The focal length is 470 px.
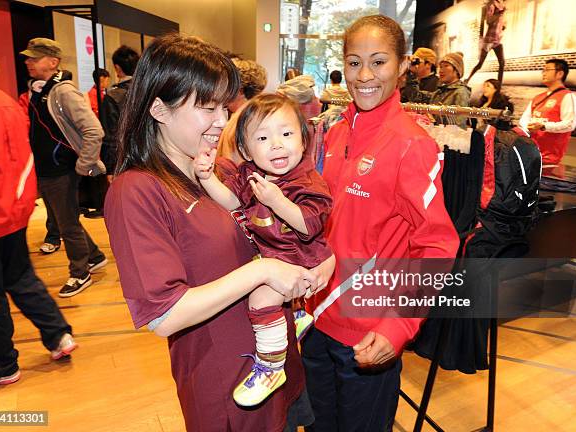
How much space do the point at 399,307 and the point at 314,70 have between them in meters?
10.9

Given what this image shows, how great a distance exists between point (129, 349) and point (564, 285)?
3.60m

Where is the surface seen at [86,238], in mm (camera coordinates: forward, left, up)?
(4387, 1870, -209)

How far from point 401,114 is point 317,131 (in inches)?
31.4

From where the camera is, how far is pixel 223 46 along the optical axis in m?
12.2

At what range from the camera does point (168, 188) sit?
3.41ft

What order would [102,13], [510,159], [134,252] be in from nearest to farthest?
1. [134,252]
2. [510,159]
3. [102,13]

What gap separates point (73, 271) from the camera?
13.2ft

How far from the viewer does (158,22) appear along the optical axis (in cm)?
754

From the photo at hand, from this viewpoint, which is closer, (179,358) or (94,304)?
(179,358)

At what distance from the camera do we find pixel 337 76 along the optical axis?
6.65 meters

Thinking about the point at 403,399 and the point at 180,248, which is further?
the point at 403,399

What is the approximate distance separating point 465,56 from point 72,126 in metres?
7.13

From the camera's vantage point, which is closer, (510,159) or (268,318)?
(268,318)

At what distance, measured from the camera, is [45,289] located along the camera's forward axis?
116 inches

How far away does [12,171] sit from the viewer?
2.61 m

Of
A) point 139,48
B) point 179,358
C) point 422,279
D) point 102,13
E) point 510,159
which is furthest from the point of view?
point 139,48

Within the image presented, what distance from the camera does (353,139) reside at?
1.61m

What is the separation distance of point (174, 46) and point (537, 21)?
7.27 meters

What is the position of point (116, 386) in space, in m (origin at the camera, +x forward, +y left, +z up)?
(2.83, 1.03, -1.02)

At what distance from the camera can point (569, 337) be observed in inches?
139

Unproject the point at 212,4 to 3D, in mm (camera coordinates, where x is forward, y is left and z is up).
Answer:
(11910, 1899, 5319)

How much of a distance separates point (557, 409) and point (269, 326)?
234 cm
